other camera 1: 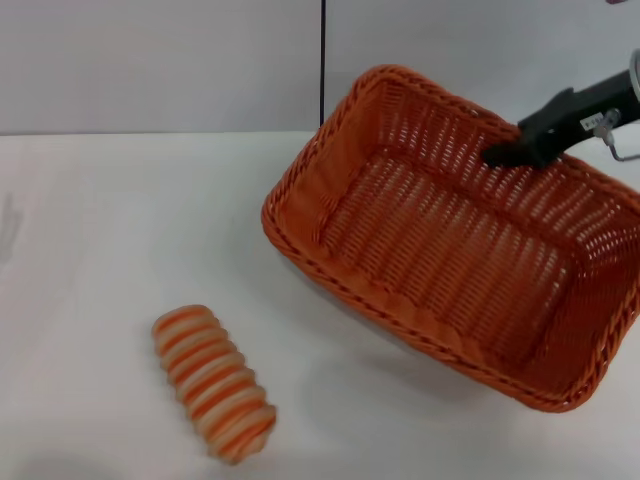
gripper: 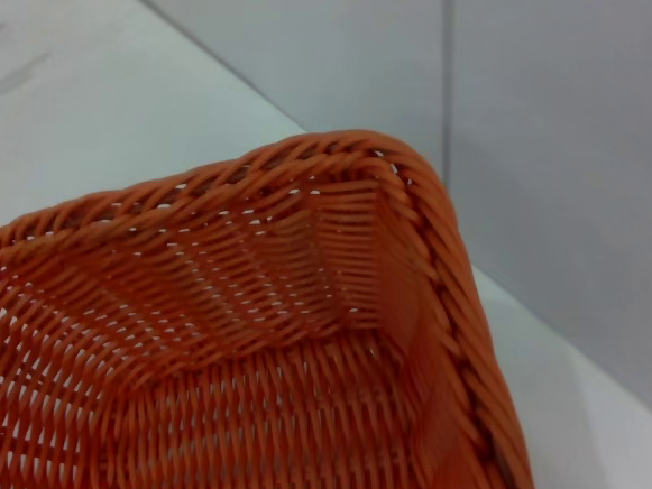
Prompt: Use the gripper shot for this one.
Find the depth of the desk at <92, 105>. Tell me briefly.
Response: It's roughly 478 millimetres from the lens.

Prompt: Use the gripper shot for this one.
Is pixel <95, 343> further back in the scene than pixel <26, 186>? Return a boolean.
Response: false

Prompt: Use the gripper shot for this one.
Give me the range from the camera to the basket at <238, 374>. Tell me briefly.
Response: The basket at <238, 374> sits about 340 millimetres away.

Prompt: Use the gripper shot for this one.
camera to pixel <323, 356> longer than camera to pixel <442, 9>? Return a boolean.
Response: true

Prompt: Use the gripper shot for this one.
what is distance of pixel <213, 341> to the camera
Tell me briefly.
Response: 339 millimetres or so.

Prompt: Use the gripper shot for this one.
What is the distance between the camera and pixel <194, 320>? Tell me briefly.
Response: It's 326 millimetres away.

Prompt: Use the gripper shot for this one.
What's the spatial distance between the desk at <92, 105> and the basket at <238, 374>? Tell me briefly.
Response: About 244 millimetres.

